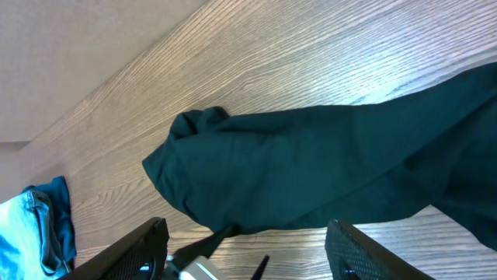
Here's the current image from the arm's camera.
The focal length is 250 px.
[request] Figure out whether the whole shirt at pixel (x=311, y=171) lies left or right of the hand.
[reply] right
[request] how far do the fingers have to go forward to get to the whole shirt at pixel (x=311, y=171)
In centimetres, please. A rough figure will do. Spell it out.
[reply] twenty centimetres
